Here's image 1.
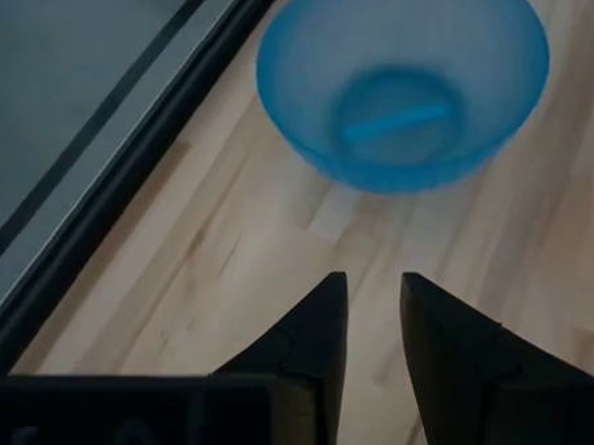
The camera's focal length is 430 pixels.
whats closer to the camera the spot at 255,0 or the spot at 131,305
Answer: spot at 131,305
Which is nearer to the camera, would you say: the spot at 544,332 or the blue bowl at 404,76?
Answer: spot at 544,332
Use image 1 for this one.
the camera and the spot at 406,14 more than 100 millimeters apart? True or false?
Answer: true
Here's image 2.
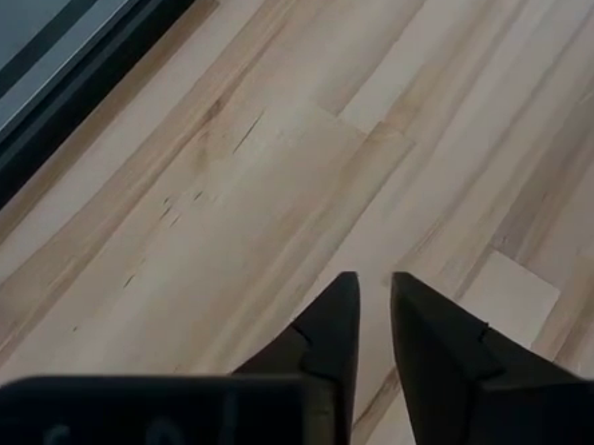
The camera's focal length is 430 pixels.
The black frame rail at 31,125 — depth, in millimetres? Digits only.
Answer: 269
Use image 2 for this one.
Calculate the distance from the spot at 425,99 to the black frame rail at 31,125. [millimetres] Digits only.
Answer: 234
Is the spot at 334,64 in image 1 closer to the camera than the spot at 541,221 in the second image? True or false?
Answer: false
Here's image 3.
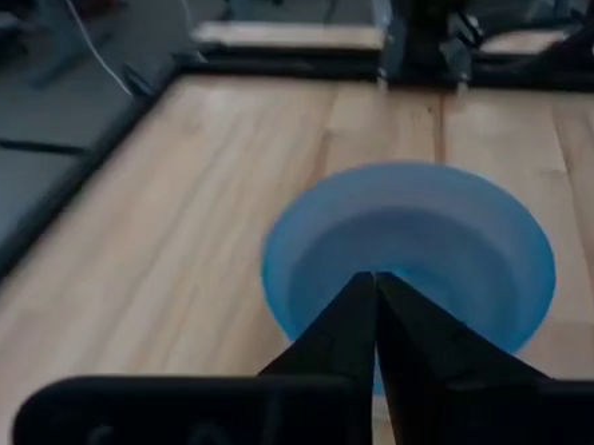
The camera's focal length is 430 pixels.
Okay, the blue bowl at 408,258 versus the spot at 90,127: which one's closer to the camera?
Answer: blue bowl at 408,258
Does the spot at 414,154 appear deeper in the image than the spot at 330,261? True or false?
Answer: true
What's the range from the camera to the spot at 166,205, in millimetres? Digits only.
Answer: 470
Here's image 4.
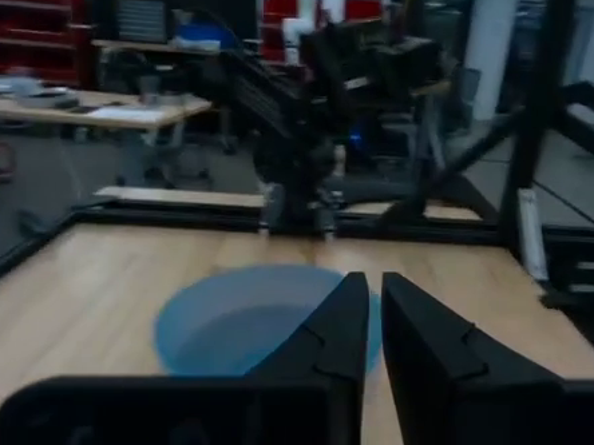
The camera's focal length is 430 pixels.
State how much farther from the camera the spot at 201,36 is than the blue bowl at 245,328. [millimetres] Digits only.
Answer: 3461
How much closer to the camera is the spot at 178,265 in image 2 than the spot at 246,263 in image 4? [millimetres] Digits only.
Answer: 389
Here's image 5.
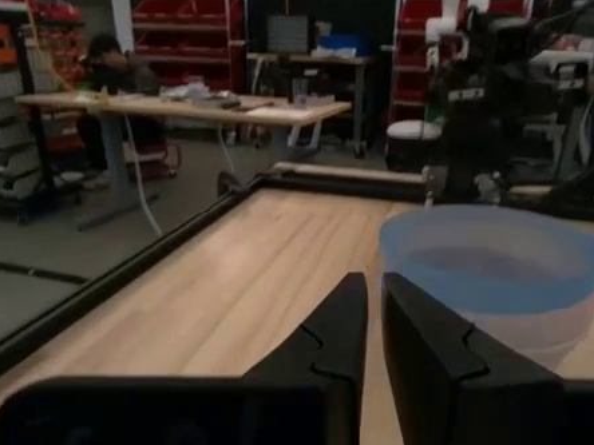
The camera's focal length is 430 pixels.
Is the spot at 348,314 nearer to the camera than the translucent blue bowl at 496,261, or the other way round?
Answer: spot at 348,314
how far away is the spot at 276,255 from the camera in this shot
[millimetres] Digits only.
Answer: 549
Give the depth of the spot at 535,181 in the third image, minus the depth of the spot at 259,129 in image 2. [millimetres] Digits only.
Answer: 171
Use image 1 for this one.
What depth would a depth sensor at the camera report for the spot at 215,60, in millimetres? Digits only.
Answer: 349
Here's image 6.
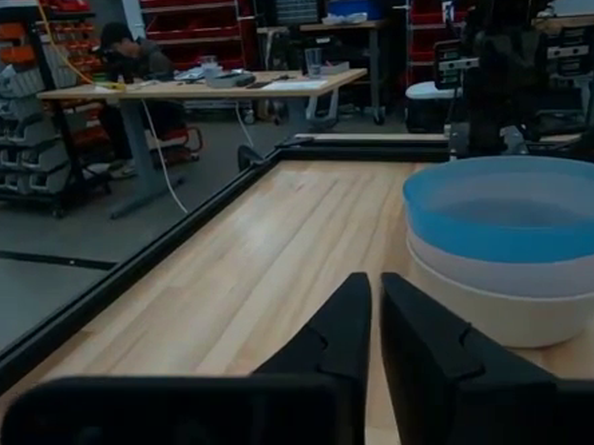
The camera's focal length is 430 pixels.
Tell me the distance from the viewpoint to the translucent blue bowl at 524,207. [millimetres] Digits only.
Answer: 375
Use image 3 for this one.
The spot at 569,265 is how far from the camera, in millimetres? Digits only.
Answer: 356
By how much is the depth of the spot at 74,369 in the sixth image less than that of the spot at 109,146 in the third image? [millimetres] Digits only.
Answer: 200
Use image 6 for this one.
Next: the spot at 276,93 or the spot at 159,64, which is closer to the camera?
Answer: spot at 276,93
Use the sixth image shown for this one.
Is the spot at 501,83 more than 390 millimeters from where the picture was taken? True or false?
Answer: true
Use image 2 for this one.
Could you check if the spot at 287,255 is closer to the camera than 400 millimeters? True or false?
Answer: true
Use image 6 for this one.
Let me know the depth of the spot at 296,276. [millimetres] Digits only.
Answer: 436
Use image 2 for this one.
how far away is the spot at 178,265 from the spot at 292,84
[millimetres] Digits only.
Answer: 126
